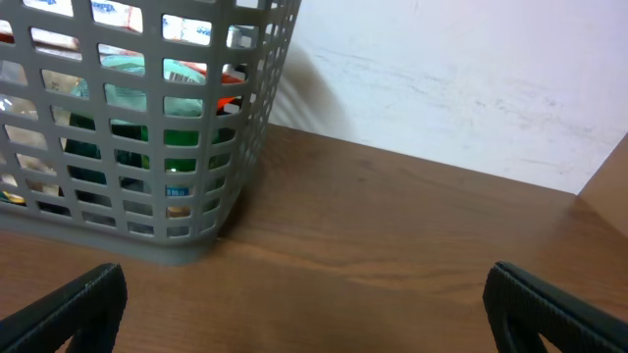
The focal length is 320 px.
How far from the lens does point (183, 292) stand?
0.274 m

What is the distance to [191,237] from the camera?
28.0 cm

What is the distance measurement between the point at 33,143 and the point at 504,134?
687mm

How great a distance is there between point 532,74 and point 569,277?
344 mm

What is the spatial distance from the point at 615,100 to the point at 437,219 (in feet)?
1.391

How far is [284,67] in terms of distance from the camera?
0.575m

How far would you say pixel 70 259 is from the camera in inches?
10.86

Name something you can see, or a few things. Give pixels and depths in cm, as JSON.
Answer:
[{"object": "white wall", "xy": [462, 78], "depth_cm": 56.3}]

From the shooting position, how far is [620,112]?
0.574 metres

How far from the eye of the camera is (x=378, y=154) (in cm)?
61.2

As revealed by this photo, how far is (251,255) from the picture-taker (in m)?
0.327

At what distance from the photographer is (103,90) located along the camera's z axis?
18.7 cm

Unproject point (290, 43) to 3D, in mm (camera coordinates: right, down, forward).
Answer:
(-35, -229, 553)

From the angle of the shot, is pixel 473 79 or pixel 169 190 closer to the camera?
pixel 169 190

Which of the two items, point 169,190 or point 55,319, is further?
point 169,190

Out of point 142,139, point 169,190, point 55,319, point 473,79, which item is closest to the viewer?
point 55,319

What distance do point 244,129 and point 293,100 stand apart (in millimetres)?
370

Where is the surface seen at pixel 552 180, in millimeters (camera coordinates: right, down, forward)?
(495, 12, 645)
